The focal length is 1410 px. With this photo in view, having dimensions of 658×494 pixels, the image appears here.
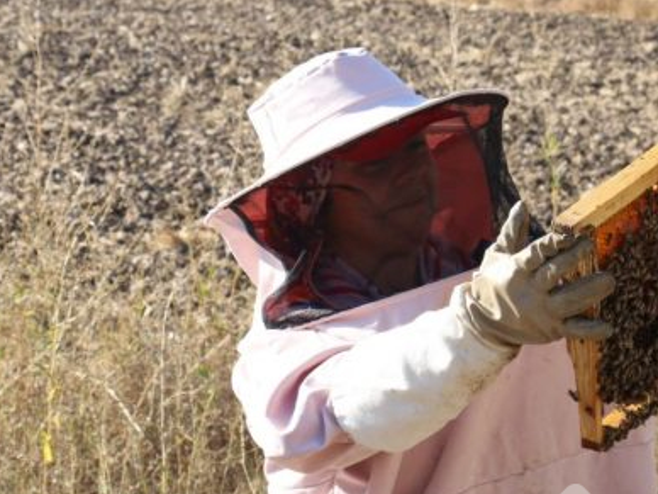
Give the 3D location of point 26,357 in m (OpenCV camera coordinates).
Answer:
(-0.92, 0.33, 4.38)

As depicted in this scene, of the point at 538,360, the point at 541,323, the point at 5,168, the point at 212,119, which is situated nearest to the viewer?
the point at 541,323

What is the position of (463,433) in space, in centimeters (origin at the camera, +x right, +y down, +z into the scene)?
(23, 32, 244)

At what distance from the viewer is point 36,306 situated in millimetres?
4747

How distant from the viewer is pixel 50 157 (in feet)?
27.2

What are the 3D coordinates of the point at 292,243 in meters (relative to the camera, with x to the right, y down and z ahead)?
(-0.07, -0.01, 2.61)

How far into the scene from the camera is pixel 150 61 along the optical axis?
11.4 metres

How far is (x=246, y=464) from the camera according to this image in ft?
14.5

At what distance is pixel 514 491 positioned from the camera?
2482 millimetres

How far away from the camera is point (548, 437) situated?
98.5 inches

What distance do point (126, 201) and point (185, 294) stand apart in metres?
2.02

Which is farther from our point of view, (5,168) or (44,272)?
(5,168)

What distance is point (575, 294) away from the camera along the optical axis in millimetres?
1901

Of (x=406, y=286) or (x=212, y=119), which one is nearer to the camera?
(x=406, y=286)

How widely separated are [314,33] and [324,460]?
1085cm

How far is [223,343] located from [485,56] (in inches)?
307

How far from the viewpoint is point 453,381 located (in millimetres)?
2011

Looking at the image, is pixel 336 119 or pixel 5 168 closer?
pixel 336 119

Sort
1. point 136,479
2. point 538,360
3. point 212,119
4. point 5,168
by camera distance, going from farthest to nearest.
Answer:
point 212,119 → point 5,168 → point 136,479 → point 538,360

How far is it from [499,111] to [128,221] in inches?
192

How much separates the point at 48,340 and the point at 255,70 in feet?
22.8

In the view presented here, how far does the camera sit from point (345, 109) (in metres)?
2.53

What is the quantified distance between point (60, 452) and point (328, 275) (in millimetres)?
1680
